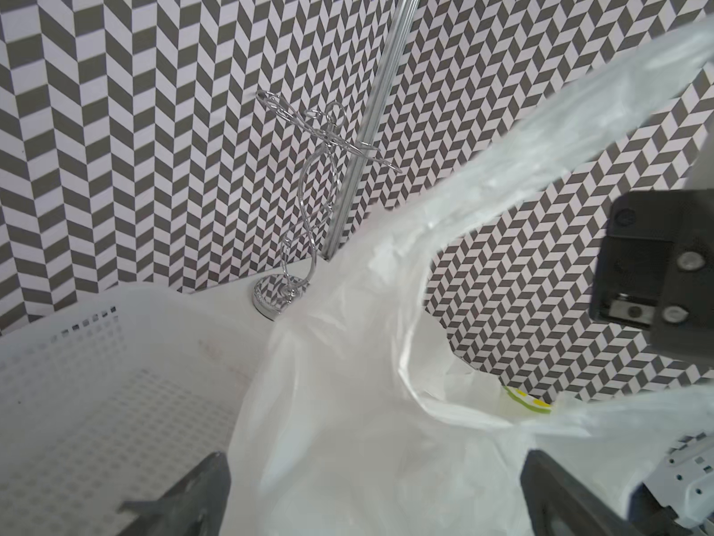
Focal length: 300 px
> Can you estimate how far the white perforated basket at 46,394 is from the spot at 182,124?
about 35 cm
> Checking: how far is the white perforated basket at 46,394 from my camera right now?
about 32 cm
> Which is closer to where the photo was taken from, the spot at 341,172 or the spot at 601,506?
the spot at 601,506
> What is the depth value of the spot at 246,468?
about 16 cm
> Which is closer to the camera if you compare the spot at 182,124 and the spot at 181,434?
the spot at 181,434
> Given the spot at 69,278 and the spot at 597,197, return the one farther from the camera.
the spot at 597,197
